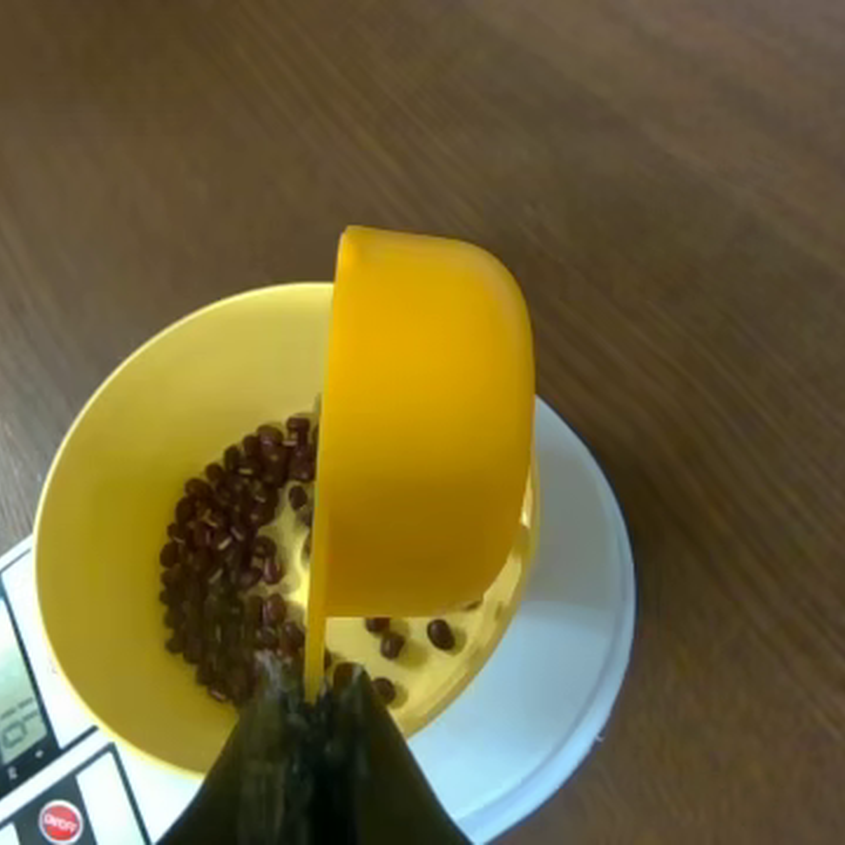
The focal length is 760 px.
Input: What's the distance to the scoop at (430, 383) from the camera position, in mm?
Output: 107 millimeters
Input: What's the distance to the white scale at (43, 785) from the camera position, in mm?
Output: 223 millimeters
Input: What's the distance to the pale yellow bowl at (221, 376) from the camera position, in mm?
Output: 217 millimeters
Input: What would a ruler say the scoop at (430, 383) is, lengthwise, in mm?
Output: 60 millimeters
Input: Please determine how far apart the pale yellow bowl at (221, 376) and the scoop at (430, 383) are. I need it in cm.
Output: 11.9 centimeters
